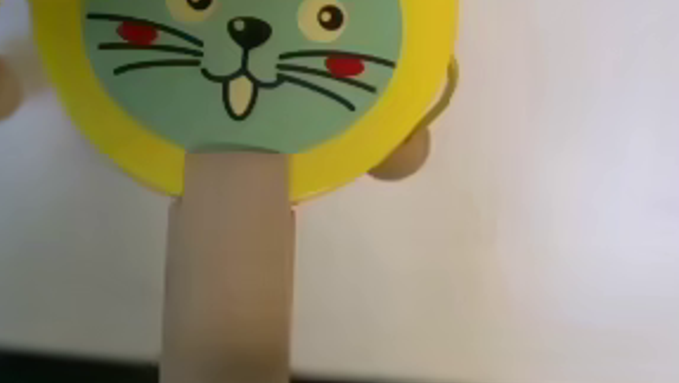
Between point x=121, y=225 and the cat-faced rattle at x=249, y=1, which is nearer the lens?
The cat-faced rattle at x=249, y=1

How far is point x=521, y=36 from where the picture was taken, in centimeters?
19.2 centimeters

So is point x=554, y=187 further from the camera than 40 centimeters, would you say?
Nope

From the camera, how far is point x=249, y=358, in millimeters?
88 millimeters

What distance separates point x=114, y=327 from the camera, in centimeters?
14.0 centimeters

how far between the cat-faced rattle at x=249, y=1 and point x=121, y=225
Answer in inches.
2.7 inches

